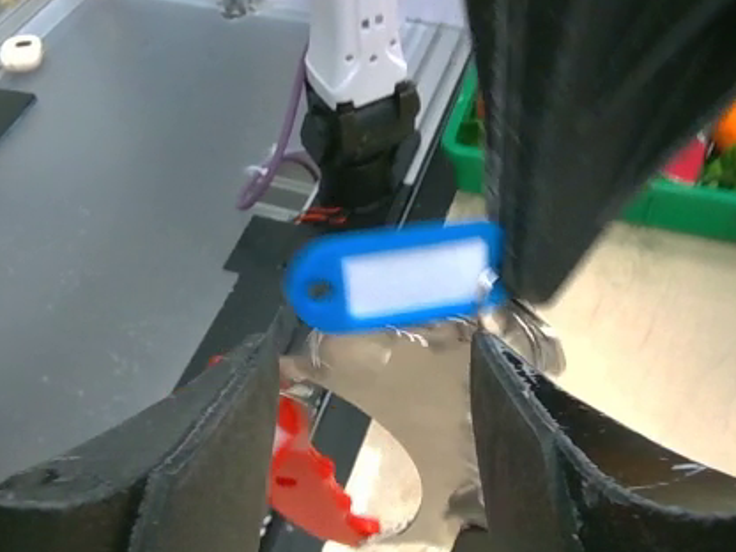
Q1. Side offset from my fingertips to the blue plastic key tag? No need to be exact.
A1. 1 centimetre right

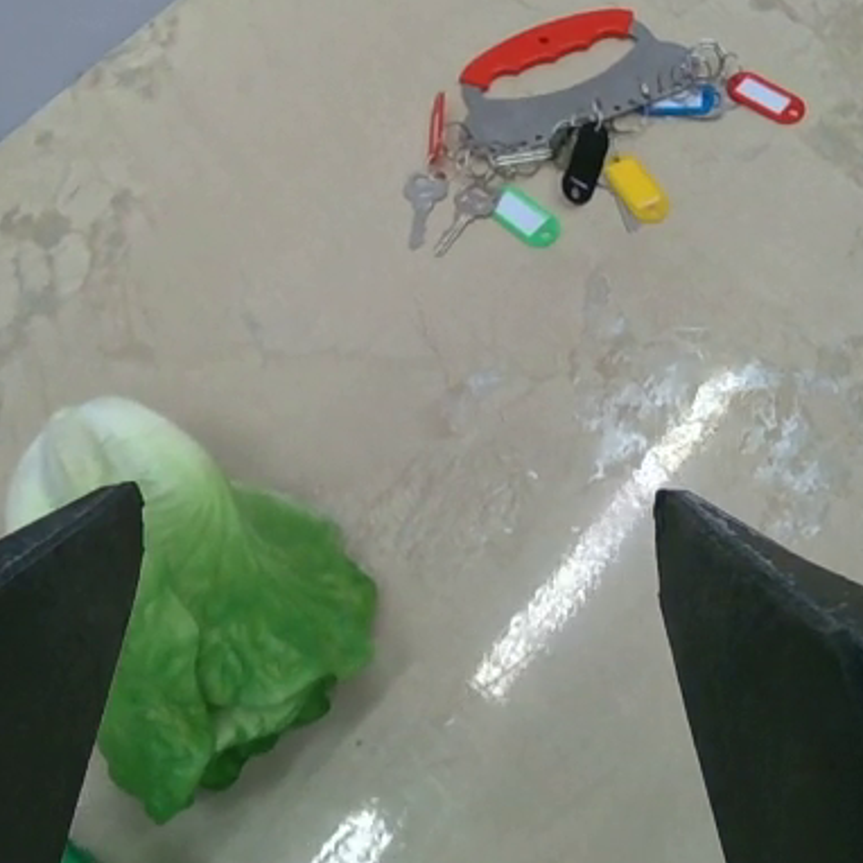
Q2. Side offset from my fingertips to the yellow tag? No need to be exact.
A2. 11 centimetres right

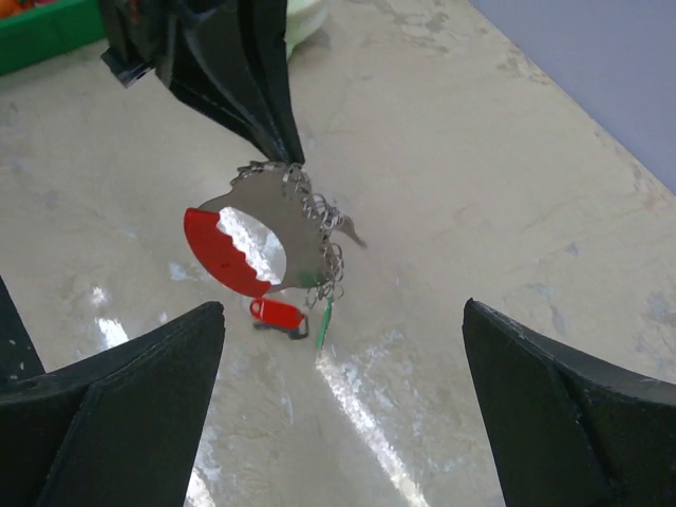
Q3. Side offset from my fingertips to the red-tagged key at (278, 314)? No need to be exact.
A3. 6 centimetres left

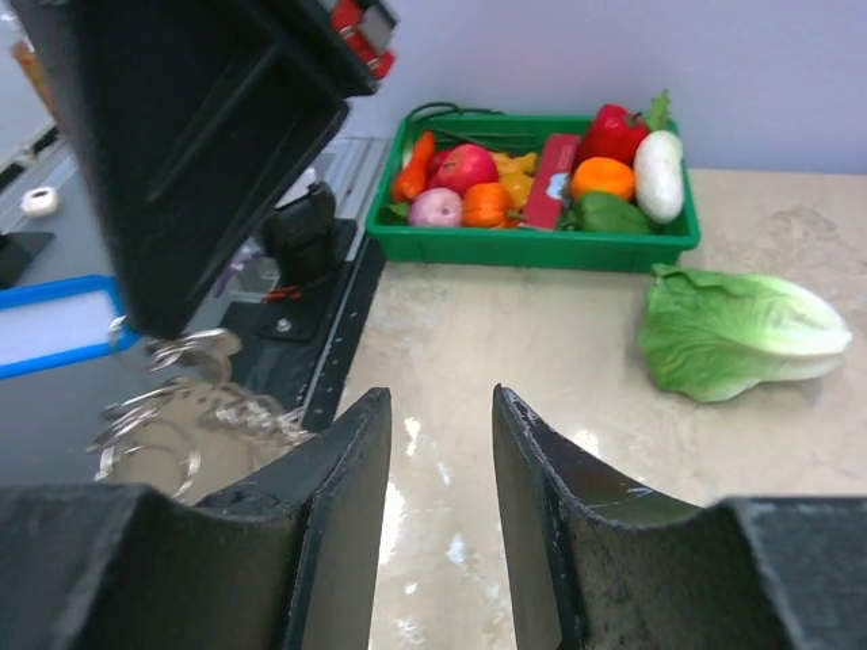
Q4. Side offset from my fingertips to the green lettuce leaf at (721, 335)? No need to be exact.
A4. 25 centimetres right

